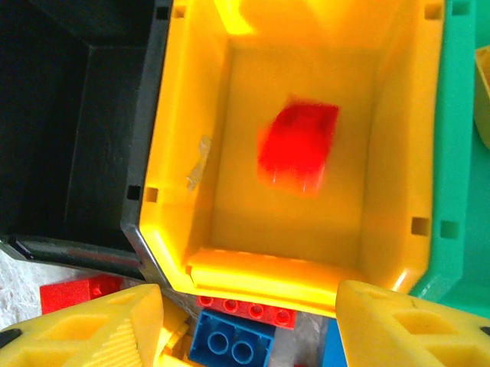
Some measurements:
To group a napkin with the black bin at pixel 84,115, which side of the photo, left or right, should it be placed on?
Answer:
Left.
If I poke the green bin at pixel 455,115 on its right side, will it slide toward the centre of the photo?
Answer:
Yes.
